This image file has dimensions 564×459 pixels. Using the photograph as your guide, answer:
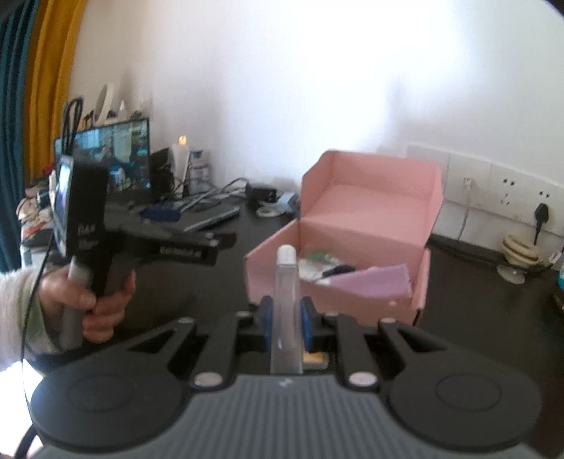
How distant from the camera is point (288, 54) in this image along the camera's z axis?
19.17 inches

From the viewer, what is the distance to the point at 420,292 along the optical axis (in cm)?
20.0

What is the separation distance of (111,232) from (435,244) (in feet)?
1.52

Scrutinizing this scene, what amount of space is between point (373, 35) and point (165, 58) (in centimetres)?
73.2

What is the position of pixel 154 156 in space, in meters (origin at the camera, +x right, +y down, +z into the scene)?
(-0.398, -0.262, 0.708)

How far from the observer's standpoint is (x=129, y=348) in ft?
0.21

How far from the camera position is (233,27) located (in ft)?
1.73

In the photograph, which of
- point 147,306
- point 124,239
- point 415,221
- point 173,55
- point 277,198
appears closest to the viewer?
point 124,239

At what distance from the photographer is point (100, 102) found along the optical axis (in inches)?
33.73

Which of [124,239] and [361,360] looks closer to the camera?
[361,360]

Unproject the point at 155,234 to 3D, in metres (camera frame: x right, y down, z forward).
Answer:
(-0.101, -0.006, 0.189)

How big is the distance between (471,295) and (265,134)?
555mm

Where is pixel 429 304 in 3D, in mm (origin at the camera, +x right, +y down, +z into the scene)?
(175, 75, 271)

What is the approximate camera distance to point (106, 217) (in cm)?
19.1

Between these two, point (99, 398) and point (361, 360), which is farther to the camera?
point (361, 360)

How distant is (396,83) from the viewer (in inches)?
15.54

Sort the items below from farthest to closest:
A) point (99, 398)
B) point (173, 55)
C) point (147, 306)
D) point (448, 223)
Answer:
point (173, 55), point (448, 223), point (147, 306), point (99, 398)

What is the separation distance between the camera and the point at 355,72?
429 millimetres

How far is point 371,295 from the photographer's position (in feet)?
0.81

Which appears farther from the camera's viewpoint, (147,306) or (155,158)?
(155,158)

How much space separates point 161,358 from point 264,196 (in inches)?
20.71

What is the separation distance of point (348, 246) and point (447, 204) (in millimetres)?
259

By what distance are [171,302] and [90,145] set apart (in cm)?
62.4
